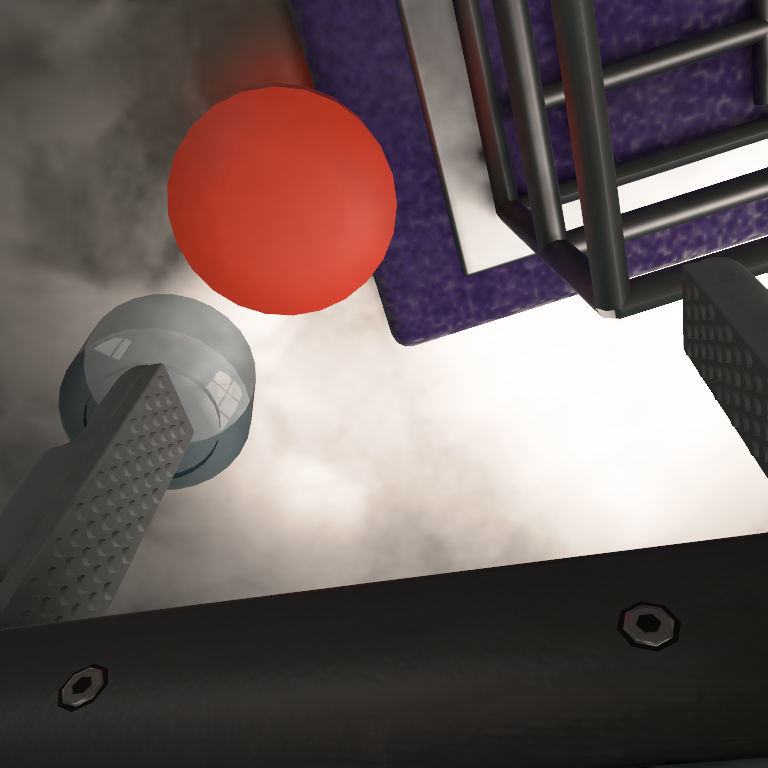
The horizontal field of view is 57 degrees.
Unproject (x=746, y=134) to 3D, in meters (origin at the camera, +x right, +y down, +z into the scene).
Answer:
(0.143, -0.098, 0.275)

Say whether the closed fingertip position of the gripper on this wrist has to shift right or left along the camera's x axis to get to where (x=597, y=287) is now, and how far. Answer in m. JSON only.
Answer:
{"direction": "right", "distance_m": 0.049}

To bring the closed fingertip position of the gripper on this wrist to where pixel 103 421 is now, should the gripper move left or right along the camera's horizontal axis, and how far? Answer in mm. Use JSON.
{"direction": "left", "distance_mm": 62}

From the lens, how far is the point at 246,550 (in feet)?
1.216

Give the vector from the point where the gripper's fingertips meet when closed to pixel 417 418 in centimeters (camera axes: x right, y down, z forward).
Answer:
(1.0, 2.3, 19.3)

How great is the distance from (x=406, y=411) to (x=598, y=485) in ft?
0.386

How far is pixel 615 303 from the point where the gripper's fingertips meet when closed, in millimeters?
65

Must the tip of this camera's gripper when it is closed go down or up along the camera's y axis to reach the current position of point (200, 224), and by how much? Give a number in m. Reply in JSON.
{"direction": "up", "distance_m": 0.042}

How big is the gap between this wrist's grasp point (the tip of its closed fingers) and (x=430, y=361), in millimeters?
180

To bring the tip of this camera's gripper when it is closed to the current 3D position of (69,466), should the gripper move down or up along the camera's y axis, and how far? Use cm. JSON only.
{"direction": "down", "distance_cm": 2.1}

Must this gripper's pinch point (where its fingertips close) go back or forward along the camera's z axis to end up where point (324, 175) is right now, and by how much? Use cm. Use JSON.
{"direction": "forward", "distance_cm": 5.4}

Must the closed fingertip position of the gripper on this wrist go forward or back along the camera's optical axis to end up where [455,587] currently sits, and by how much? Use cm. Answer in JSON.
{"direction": "back", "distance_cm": 8.8}

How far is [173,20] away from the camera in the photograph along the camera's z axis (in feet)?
0.839

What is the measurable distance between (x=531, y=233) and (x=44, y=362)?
0.217 m

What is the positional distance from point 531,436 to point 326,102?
0.211m

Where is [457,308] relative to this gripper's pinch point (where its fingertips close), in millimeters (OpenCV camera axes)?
(25, -27, 151)

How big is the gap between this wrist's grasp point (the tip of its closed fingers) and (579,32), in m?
0.079

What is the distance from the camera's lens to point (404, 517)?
0.372 metres

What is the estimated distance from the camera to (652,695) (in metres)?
0.051

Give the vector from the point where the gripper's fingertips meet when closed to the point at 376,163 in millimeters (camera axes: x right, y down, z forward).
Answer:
(-9, -60, 58)
